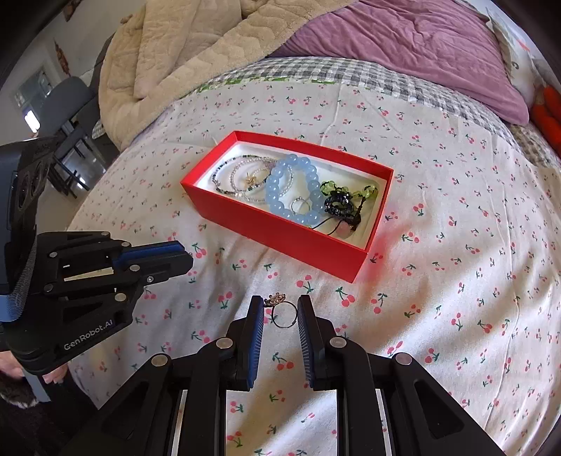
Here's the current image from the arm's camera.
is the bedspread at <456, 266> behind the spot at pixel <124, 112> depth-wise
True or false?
False

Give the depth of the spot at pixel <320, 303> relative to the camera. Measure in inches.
6.7in

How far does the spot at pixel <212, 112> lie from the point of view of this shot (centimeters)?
35.7cm

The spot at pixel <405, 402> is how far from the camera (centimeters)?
4.3cm

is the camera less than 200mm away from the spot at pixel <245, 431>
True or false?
True

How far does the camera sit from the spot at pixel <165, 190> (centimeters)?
26.0cm

